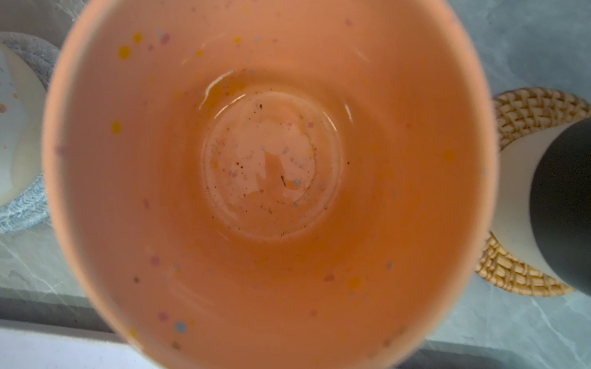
**From where this photo was taken, how far away is the point at (560, 2)? I need it in cm.**
16.3

**Please estimate how far the point at (25, 97) lies from the point at (560, 2). I need it in cm.**
29.0

**Order the point at (54, 308) and the point at (305, 328) by distance to the camera: which is closest?**
point at (305, 328)

